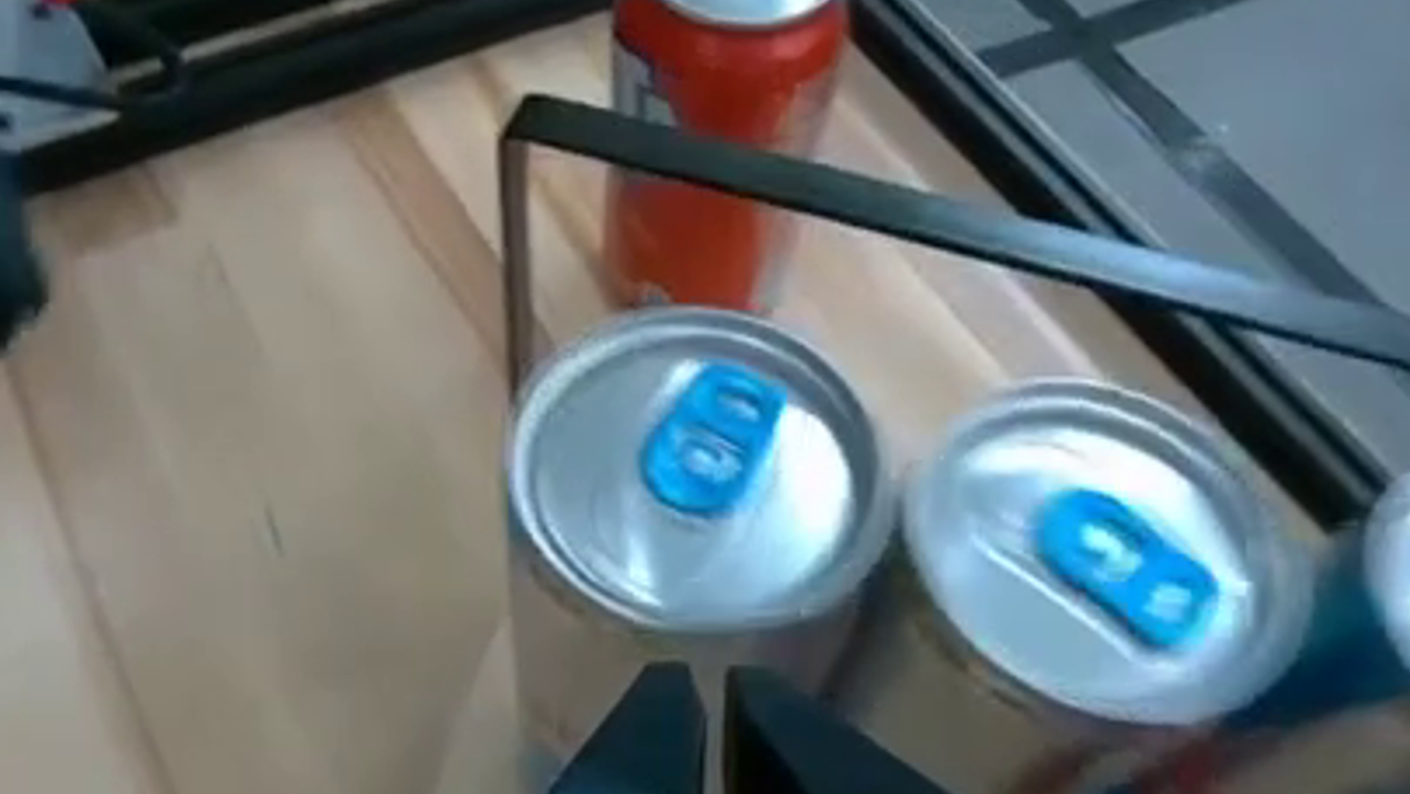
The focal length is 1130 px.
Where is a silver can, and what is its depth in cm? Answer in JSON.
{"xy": [1087, 625], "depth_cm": 14.5}
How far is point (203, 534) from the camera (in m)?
0.345
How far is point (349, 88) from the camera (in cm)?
43.9
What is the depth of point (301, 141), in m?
0.428
